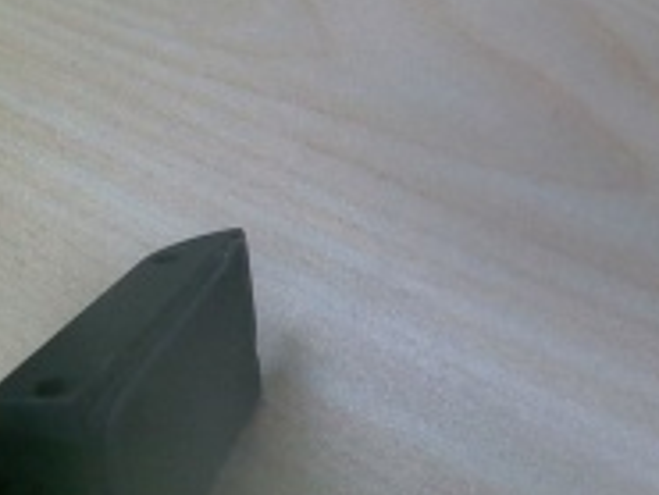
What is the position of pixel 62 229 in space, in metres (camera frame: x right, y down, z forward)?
(-0.052, -0.004, 0.168)

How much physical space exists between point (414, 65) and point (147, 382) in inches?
4.40

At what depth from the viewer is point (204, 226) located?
16.1 cm

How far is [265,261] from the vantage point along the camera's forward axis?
0.154 meters

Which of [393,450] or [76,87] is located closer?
[393,450]

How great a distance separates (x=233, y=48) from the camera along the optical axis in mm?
183

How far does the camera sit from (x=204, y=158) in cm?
16.9

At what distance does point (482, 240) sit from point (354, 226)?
0.083 feet

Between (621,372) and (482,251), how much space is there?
0.112ft

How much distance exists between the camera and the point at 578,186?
14.5cm

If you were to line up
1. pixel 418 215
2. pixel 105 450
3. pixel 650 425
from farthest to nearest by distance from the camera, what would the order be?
pixel 418 215, pixel 650 425, pixel 105 450

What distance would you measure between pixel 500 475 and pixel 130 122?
0.109m

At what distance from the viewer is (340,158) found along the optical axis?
161 millimetres

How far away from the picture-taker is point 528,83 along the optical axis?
6.27 inches

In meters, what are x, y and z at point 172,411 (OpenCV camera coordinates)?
(-0.015, 0.016, 0.082)

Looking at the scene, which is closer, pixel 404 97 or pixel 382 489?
pixel 382 489

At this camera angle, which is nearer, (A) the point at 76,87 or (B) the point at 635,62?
(B) the point at 635,62

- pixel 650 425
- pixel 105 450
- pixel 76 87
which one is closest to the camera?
pixel 105 450

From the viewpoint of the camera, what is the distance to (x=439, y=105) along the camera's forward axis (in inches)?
6.36

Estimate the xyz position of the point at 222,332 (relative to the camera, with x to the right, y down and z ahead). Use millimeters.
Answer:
(-12, 10, 95)

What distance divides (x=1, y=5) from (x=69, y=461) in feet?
0.547

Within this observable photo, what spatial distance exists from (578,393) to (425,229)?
4.3cm

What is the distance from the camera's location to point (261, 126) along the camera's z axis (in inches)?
6.68
